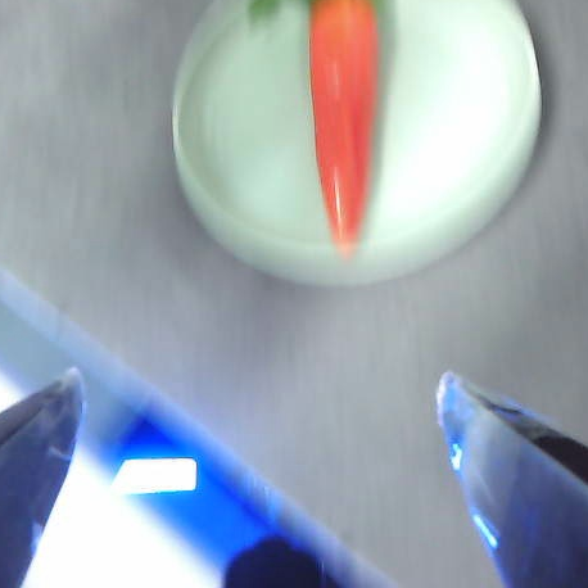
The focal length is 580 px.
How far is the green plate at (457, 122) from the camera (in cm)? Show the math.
Actual size ~ 20.1 cm
Opposite edges: (173, 130), (537, 126)
Apparent size = sqrt((537 - 173)**2 + (130 - 126)**2) = 364 px
Depth = focal length * actual size / apparent size = 580 * 20.1 / 364 = 32.0 cm
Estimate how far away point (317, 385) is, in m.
0.314
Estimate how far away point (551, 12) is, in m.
0.322
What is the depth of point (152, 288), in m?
0.352
